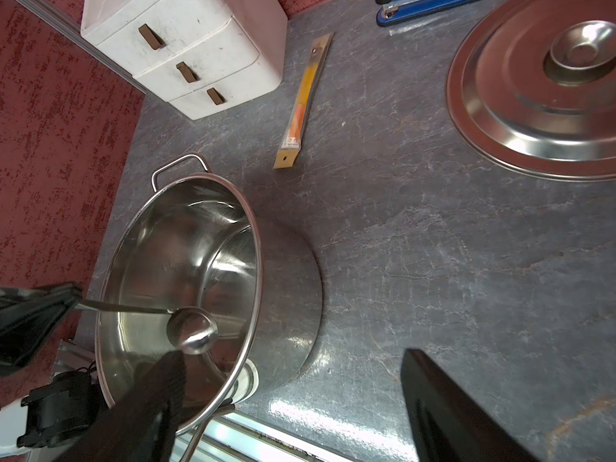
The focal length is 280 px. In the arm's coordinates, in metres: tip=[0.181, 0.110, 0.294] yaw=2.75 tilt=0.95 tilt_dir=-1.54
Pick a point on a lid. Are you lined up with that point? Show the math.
Lid: at (568, 85)
Where the gripper would land, going straight down: (412, 341)
Offset right in the picture ≈ 0.201 m
Offset up in the picture ≈ 0.247 m
Picture right, in the arm's axes = (cos(yaw), sin(yaw)) = (cos(2.75), sin(2.75)) = (-0.924, 0.382)
Picture up, in the arm's axes = (-sin(yaw), cos(yaw)) = (-0.382, -0.924)
Move = offset right * picture right + offset up * picture up = 0.201 * (-0.924, 0.382) + 0.247 * (-0.382, -0.924) = (-0.280, -0.151) m
Goal = tip + move = (0.181, 0.110) + (-0.280, -0.151) = (-0.099, -0.041) m
Distance to move = sqrt((-0.280)^2 + (-0.151)^2) = 0.318 m
Lined up (within 0.02 m)? 0.318 >= 0.02, so no
